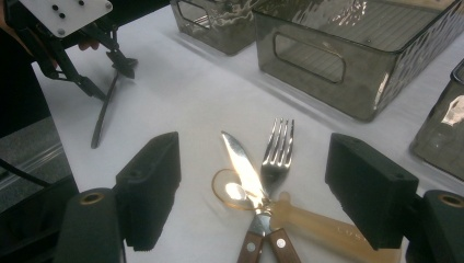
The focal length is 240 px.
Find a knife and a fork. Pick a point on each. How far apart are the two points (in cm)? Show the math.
Knife: pixel (259, 232), depth ≈ 17.0 cm
Fork: pixel (277, 153), depth ≈ 21.9 cm
Offset across the image ≈ 5.6 cm
Depth offset = 21.9 − 17.0 = 4.9 cm
Distance = √(offset across the image² + depth offset²) = √(5.6² + 4.9²) = 7.4 cm
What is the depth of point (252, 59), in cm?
32.9
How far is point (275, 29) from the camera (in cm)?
24.1
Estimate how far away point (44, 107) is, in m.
1.334
